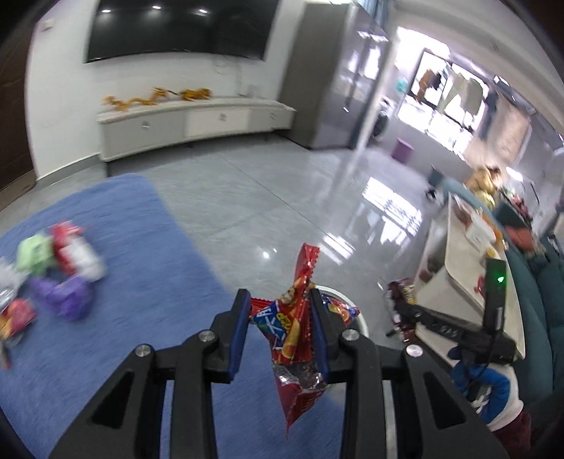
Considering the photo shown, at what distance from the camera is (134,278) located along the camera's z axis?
0.743ft

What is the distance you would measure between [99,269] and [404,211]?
2.050 m

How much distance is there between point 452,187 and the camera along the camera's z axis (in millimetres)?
1809

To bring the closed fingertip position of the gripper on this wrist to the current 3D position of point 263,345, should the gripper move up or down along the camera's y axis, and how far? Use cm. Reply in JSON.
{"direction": "down", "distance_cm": 8.2}

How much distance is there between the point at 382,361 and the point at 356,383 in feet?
0.064

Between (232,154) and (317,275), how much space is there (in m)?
1.222

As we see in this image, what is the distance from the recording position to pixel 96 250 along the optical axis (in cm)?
23.2

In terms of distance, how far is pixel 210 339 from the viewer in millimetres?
75

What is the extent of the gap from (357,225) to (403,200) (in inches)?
38.71

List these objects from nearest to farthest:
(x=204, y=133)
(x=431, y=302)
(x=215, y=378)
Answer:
(x=215, y=378)
(x=431, y=302)
(x=204, y=133)

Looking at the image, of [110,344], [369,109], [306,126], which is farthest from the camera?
[369,109]

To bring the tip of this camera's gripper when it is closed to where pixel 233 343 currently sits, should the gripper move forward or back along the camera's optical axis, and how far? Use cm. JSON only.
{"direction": "back", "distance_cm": 5.2}

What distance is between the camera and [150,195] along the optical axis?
34.4cm

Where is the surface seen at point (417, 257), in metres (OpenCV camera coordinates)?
(0.931, 0.136, 1.241)

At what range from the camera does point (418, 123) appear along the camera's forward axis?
2.945 m

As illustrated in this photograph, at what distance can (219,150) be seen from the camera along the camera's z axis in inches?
65.22

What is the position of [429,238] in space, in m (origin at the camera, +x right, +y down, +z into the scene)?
(1.004, 0.004, 1.191)

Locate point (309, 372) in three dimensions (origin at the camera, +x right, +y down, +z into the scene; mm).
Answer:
(17, 75, 104)

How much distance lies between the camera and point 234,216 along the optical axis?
109.4 centimetres

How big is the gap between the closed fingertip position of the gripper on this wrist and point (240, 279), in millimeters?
726

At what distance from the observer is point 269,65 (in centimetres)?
168.9

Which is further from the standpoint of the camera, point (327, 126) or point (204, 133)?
point (327, 126)

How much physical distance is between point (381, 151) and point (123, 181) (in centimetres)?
394.7

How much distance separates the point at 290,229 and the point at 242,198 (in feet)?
1.124

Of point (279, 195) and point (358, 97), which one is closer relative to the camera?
point (279, 195)

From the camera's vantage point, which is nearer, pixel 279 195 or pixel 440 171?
pixel 279 195

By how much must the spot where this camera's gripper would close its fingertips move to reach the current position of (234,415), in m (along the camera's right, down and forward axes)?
(-0.042, 0.134, 0.021)
